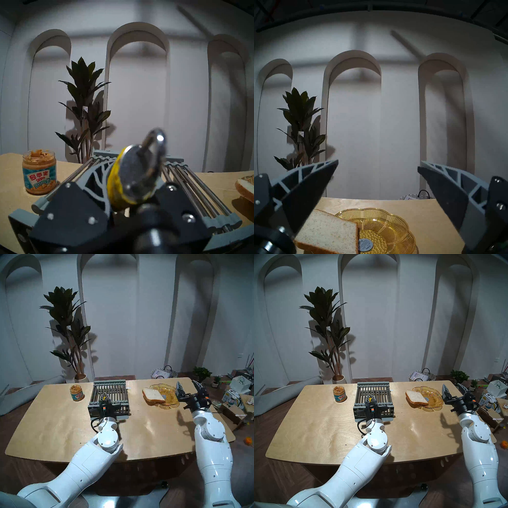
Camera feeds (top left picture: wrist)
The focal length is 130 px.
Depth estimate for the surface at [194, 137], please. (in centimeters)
approx. 148.7 centimeters
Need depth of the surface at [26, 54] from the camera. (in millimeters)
approx. 1560 millimeters
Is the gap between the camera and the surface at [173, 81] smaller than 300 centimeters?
yep
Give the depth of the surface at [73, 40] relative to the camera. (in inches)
approx. 59.0 inches
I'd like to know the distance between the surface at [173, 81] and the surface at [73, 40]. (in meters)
approx. 1.414 meters
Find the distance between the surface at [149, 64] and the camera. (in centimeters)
approx. 165.2 centimeters
